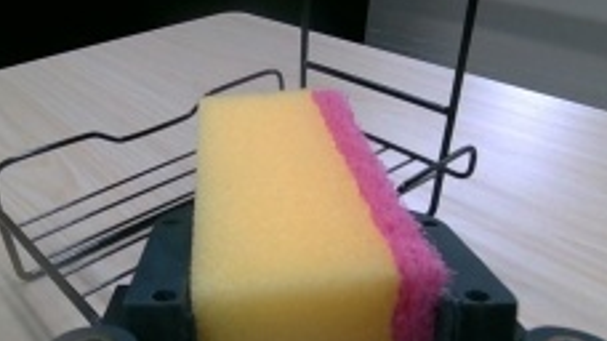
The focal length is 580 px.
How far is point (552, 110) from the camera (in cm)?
42.6
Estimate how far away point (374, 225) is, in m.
0.080
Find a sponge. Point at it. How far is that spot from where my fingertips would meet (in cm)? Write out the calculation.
Where the fingertips would meet: pixel (289, 251), depth: about 11.2 cm
Sponge: pixel (318, 267), depth: about 7.3 cm
Ahead = object depth - fingertip depth = 7.3 - 11.2 = -3.9 cm
Right of the fingertips: about 0.1 cm
Down from the fingertips: about 0.0 cm
Distance = sqrt(ahead^2 + right^2 + down^2) = sqrt((-3.9)^2 + 0.1^2 + 0.0^2) = 3.9 cm
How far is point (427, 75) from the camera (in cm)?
49.1
